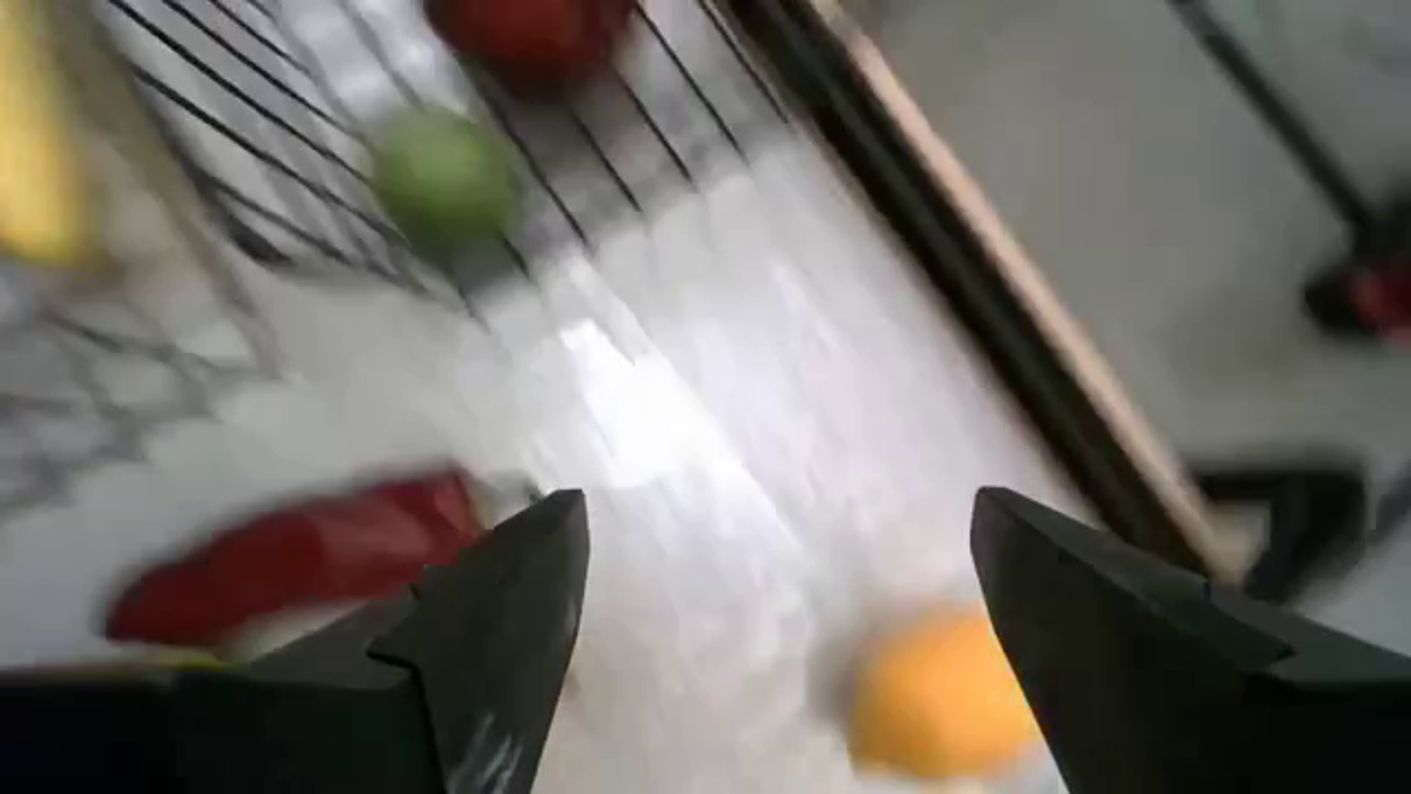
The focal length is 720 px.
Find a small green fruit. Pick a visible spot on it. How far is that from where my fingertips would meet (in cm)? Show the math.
Where the fingertips would meet: pixel (775, 522), depth ~ 10.9 cm
Small green fruit: pixel (444, 175), depth ~ 24.7 cm
Ahead = object depth - fingertip depth = 24.7 - 10.9 = 13.8 cm
Right of the fingertips ~ -10.1 cm
Down from the fingertips ~ -9.7 cm
Distance = sqrt(ahead**2 + right**2 + down**2) = sqrt(13.8**2 + (-10.1)**2 + (-9.7)**2) = 19.7 cm
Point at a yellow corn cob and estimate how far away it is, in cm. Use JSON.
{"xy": [47, 232], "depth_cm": 23.5}
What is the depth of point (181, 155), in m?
0.273
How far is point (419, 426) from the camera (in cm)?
26.6
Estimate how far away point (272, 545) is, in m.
0.221
